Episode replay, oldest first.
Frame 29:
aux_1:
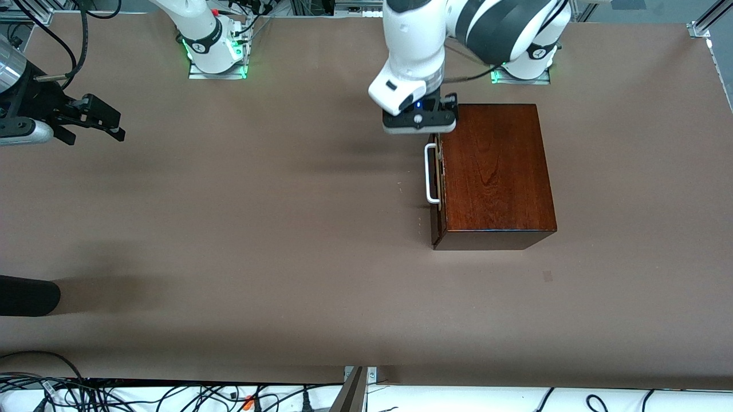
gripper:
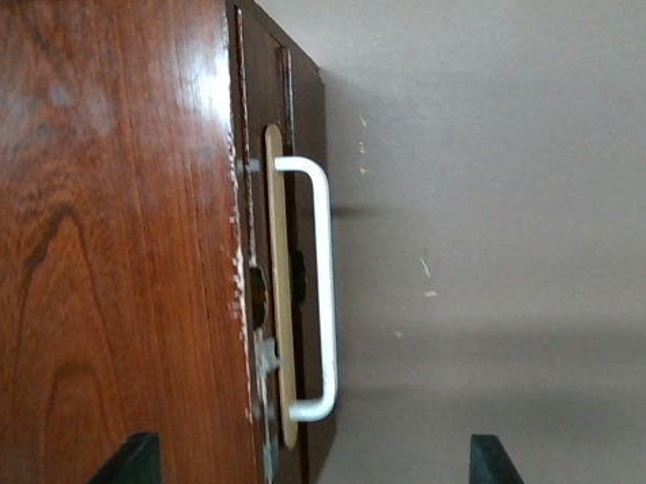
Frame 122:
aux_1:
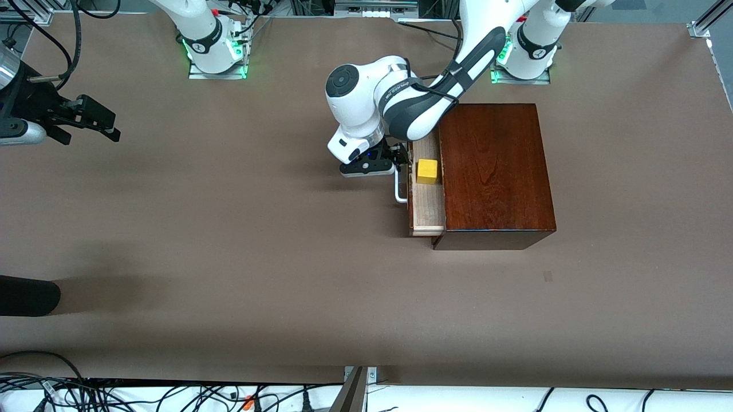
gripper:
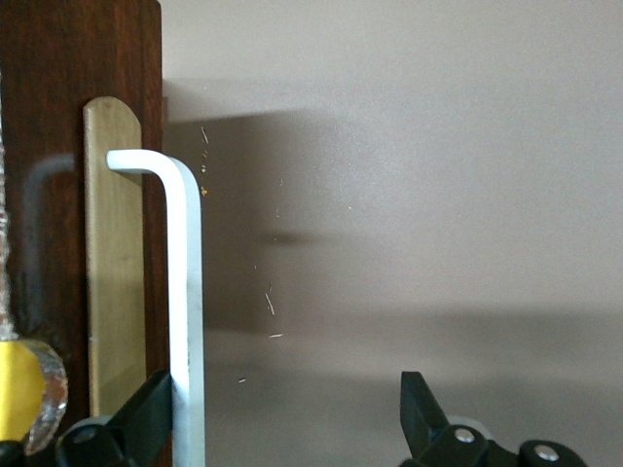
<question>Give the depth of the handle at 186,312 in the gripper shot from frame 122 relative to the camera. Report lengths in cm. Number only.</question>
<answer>13.6</answer>
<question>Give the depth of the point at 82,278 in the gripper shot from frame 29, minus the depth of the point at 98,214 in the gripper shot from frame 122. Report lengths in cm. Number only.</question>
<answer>15.3</answer>
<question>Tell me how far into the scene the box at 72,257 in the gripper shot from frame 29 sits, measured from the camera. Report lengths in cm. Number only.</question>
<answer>29.8</answer>
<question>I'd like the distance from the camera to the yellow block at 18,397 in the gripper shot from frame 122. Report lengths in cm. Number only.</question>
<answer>12.0</answer>
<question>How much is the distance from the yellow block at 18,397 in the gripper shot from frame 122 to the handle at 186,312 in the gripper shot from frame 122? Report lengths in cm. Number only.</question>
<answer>5.7</answer>
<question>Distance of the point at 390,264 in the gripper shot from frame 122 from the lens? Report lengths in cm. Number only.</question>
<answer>26.8</answer>
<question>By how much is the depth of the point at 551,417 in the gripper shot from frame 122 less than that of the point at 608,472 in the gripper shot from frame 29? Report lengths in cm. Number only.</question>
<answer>20.4</answer>
